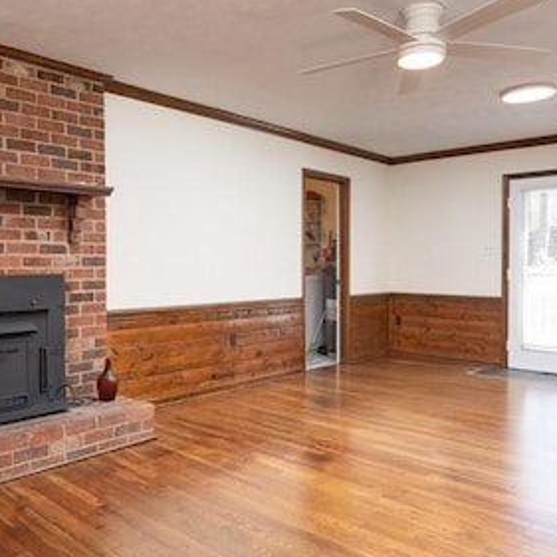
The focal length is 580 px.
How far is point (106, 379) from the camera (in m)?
3.773
